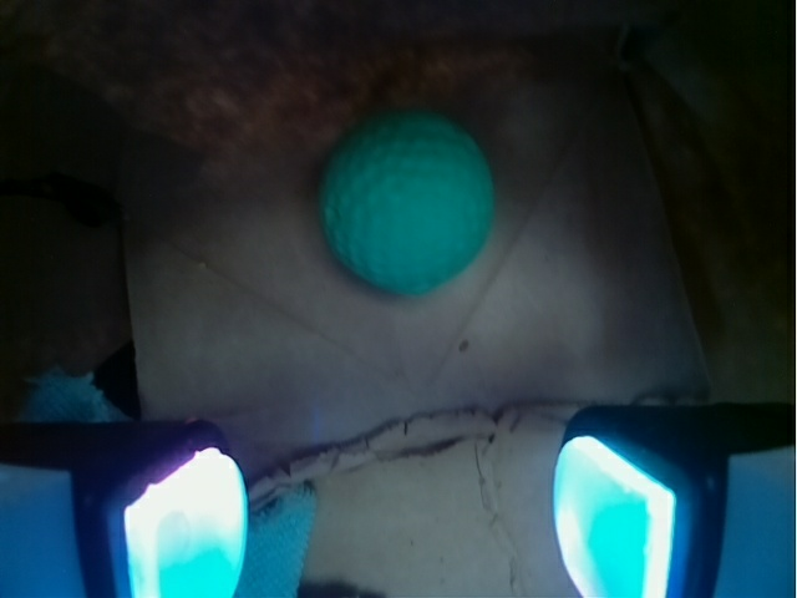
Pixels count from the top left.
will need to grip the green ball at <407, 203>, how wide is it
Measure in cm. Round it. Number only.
4
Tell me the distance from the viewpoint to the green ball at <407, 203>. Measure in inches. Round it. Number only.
3
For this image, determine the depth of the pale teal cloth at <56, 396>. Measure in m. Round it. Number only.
0.09
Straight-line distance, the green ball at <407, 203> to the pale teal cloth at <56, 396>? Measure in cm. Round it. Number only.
9
